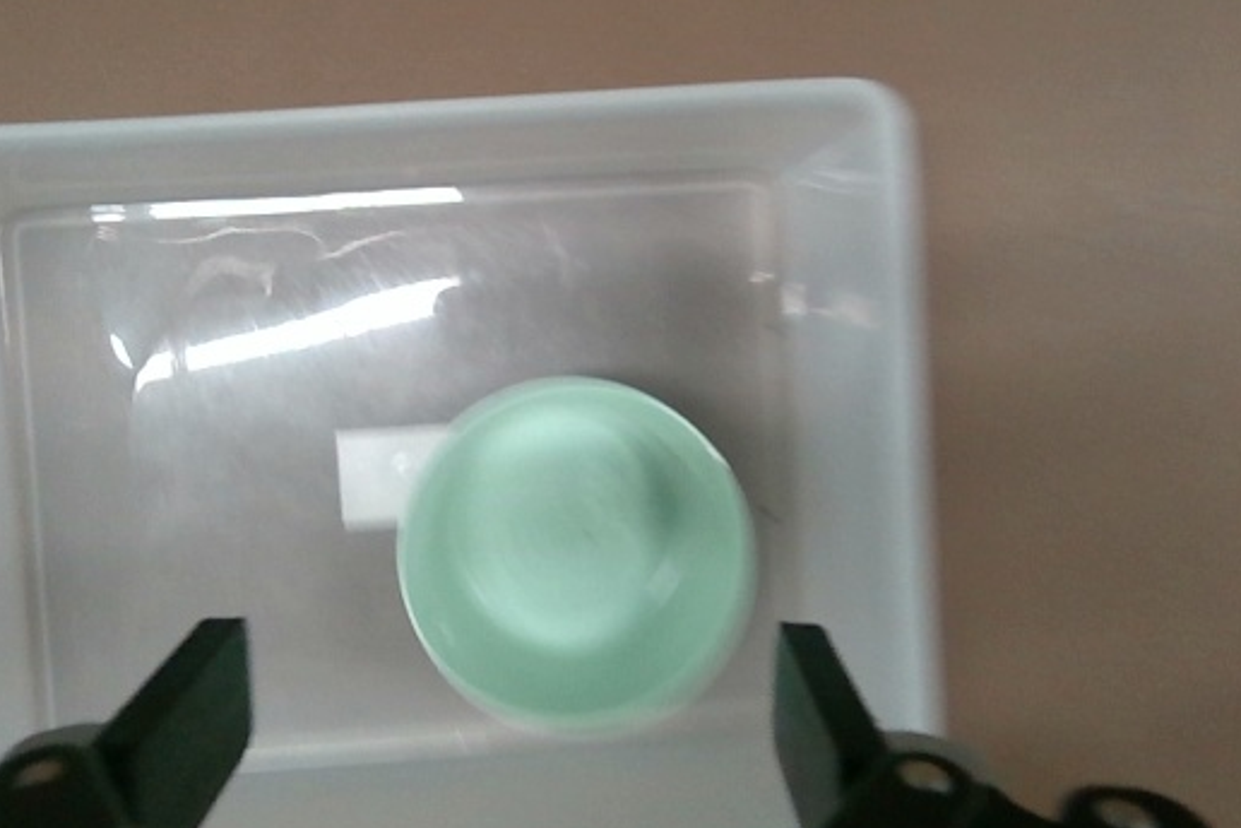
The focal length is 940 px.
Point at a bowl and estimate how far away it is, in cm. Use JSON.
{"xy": [578, 552], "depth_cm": 36.7}
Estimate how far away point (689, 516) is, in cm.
36.8
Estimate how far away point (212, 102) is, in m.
0.357
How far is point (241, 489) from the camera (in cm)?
36.2
